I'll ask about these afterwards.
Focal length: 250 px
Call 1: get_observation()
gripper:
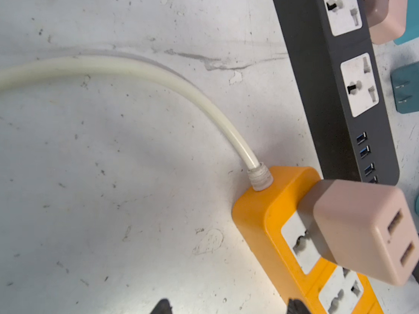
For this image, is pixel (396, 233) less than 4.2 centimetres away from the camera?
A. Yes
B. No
B
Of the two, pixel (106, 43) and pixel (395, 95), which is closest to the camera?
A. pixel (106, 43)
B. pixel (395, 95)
A
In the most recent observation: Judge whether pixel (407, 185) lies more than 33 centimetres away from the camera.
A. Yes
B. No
B
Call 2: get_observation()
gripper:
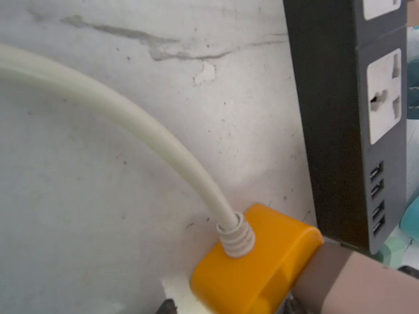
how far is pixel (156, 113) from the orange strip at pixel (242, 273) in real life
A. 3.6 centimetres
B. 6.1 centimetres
B
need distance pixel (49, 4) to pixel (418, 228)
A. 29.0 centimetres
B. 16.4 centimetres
A
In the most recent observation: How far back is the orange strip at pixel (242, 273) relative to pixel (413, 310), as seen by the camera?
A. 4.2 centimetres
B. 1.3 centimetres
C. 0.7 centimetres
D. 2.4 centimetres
D
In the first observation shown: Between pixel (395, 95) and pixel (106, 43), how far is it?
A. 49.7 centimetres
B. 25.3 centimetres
B
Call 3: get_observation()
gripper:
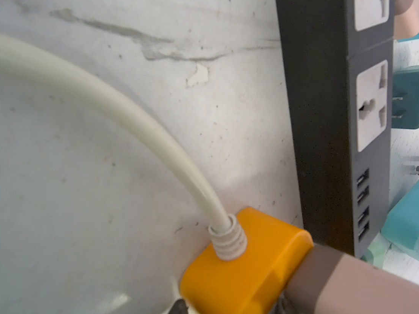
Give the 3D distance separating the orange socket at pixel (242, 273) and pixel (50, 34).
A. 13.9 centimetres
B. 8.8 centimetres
B
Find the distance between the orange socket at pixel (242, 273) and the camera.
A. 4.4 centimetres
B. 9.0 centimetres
B
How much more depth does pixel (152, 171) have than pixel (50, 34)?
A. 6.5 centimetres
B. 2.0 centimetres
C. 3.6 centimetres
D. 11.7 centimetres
B
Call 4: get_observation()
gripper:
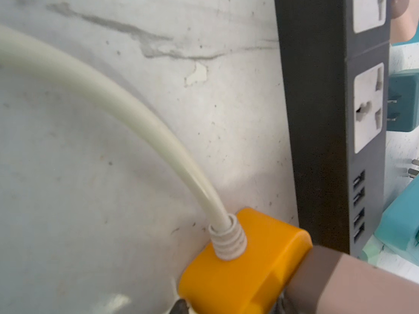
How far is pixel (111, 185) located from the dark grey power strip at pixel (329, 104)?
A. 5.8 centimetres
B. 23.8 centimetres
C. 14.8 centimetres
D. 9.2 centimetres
D
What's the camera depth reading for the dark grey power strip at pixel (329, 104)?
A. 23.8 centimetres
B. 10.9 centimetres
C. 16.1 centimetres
B
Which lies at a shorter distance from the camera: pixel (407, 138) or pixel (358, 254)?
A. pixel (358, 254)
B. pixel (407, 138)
A
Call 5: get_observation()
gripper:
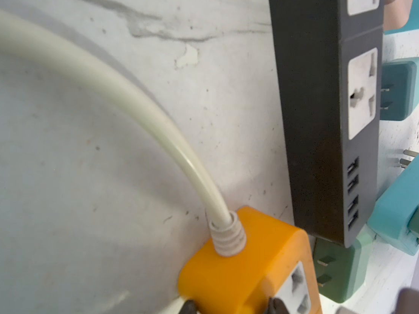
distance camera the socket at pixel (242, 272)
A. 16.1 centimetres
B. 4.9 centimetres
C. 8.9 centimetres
C
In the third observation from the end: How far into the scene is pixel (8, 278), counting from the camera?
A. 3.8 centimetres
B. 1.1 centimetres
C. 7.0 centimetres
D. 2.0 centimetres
C
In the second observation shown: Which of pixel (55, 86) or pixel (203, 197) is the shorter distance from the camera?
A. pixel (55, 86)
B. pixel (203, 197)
A
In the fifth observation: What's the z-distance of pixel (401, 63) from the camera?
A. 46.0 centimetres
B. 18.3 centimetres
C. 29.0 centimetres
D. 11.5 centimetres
B
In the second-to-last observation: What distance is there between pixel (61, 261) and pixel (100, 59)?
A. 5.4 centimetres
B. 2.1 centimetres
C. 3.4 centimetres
A
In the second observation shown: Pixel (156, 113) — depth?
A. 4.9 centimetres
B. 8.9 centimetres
B
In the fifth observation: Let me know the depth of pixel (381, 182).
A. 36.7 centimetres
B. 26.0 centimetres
B
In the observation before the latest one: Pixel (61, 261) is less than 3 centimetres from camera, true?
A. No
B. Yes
A
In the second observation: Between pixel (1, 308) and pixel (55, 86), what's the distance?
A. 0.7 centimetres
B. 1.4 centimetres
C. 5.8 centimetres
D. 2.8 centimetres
C
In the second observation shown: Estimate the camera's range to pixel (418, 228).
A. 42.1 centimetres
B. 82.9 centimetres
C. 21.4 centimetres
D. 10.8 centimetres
C
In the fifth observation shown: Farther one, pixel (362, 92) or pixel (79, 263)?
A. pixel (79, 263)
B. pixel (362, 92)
B
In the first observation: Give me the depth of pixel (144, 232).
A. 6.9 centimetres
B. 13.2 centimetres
B
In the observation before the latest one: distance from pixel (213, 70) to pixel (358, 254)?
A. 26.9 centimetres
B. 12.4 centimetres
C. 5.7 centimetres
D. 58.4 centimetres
B
